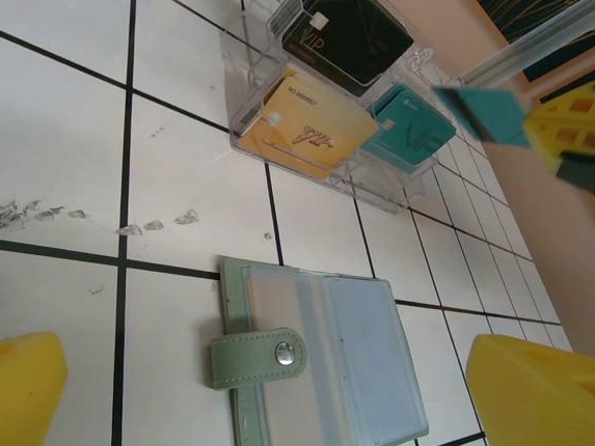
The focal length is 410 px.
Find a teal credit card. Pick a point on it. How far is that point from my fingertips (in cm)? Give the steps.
Where the fingertips would meet: pixel (266, 353), depth ≈ 9.4 cm
Teal credit card: pixel (413, 133), depth ≈ 33.2 cm
Forward = object depth - fingertip depth = 33.2 - 9.4 = 23.8 cm
Right of the fingertips ≈ 12.3 cm
Down from the fingertips ≈ -9.1 cm
Total distance = √(forward² + right² + down²) = √(23.8² + 12.3² + (-9.1)²) = 28.3 cm
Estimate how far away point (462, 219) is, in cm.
50.6
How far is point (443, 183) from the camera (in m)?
0.517
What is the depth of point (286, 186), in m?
0.283
